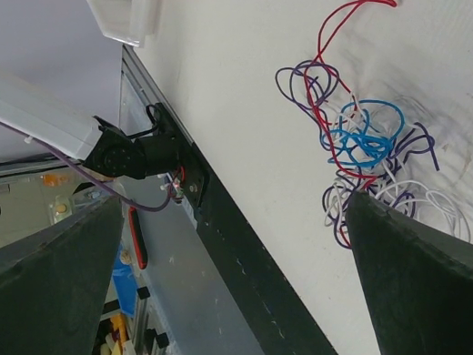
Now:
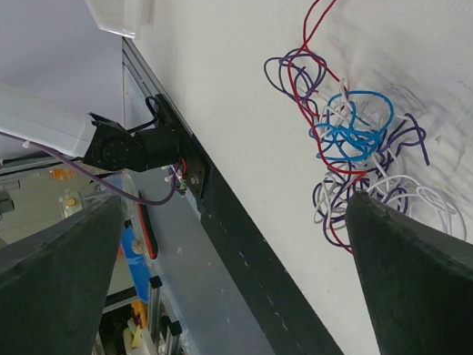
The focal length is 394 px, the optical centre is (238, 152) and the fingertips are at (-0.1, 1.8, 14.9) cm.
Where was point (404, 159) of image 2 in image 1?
[411, 166]
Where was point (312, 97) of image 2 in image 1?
[322, 107]
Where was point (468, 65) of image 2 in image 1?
out of view
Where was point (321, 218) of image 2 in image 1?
[331, 222]
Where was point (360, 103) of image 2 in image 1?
[370, 112]
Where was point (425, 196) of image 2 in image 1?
[433, 199]
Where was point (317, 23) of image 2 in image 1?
[331, 36]
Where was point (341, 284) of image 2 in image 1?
[343, 290]
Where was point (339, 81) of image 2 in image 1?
[350, 92]
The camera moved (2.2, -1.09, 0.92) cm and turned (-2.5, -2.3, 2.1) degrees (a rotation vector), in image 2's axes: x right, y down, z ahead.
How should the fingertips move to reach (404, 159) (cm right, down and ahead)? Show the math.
Match in image 1: (411, 166)
Lens distortion: small
With the camera's turn undone = (411, 166) rotated by (2.5, 2.3, -2.1) degrees = (430, 142)
Shift in x = 430 − 404 = 26 px
Pixels from centre = 430 − 238 = 192 px
Depth = (focal length × move right − pixels from centre × move ahead) ÷ shift = (394 × 2.2 − 192 × 0.92) ÷ 26 = (866.8 − 176.64) ÷ 26 = 690.16 ÷ 26 = 26.5 cm
Right of the camera = (x − centre x) × depth ÷ focal length = (404 − 238) × 26.5 ÷ 394 = 11.2 cm
Down from the camera = (y − centre y) × depth ÷ focal length = (159 − 152) × 26.5 ÷ 394 = 0.5 cm
From the fingertips = (right, down, depth) − fingertips = (11.2, 0.5, 26.5) − (-0.1, 1.8, 14.9) = (11.3, -1.3, 11.6) cm
Between the fingers? no
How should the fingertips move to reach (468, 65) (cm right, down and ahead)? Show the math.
Match in image 1: out of view, so can't triangulate
Estimated depth ≈ 21.4 cm
Right of the camera ≈ 12.7 cm
Down from the camera ≈ -4.8 cm
From the fingertips = (right, down, depth) − fingertips = (12.7, -4.8, 21.4) − (-0.1, 1.8, 14.9) = (12.8, -6.6, 6.5) cm
Between the fingers? no
